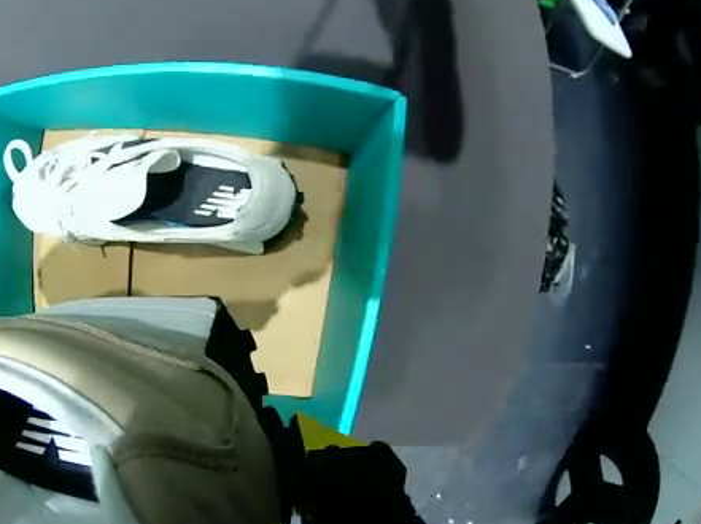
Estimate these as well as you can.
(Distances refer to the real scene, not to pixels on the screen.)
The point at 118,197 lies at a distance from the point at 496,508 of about 241.5 centimeters.
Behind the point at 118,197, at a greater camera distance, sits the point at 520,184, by 19.6 centimeters.
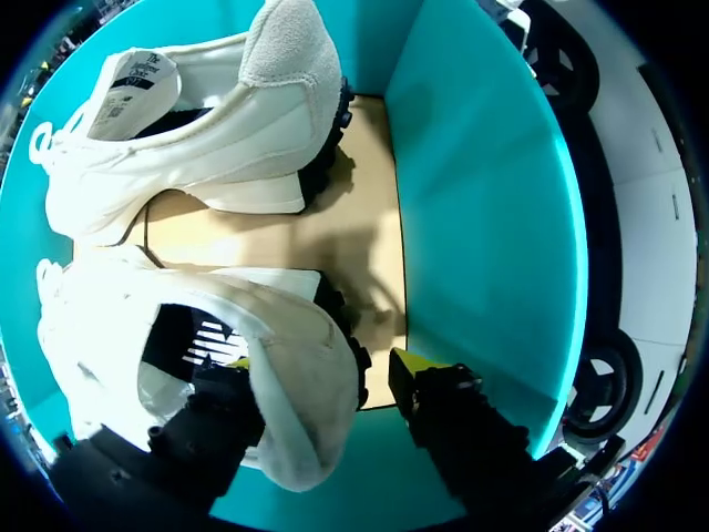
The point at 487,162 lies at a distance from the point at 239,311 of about 10.6 centimeters.
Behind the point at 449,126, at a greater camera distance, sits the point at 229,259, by 5.9 centimeters.
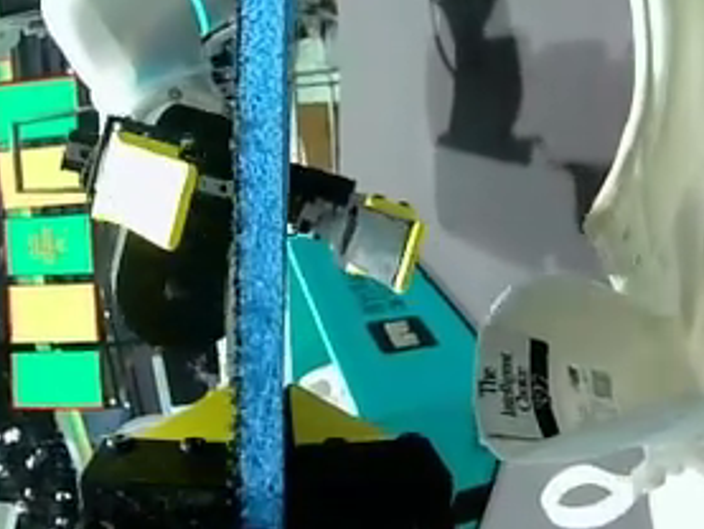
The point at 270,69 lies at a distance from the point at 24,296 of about 763.6 centimeters.
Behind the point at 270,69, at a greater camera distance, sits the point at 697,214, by 10.9 centimeters.
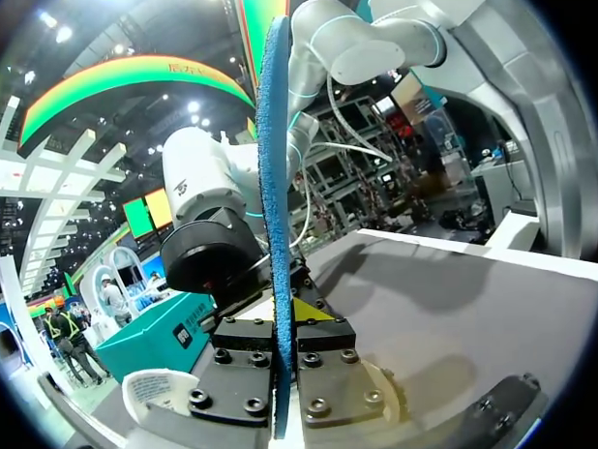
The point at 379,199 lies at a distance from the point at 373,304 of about 243.2 centimeters.
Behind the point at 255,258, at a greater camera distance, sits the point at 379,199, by 234.0 centimeters.
